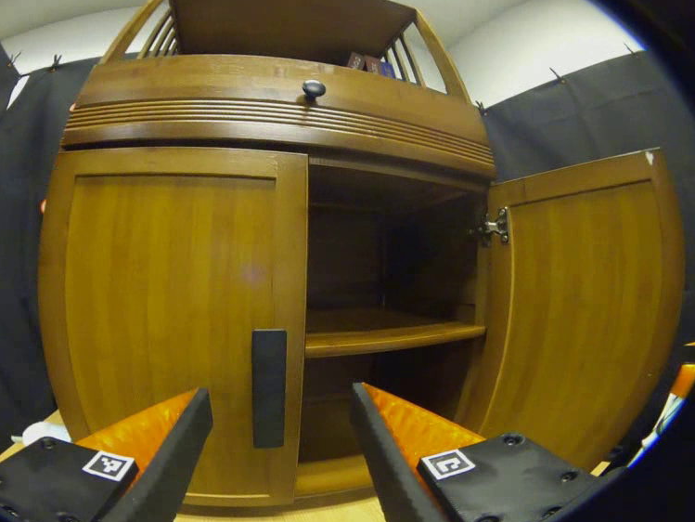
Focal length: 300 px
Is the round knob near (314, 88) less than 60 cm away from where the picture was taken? yes
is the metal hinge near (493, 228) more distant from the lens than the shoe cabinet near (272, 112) yes
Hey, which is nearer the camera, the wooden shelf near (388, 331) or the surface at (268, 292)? the surface at (268, 292)
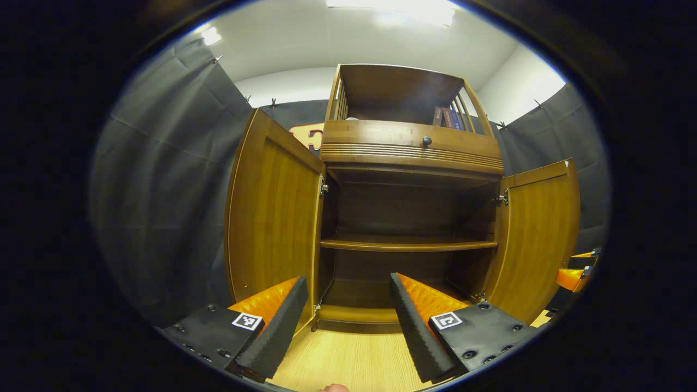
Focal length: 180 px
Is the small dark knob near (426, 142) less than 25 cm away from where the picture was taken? no
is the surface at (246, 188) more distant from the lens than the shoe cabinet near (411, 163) no
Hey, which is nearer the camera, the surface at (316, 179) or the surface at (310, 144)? the surface at (316, 179)
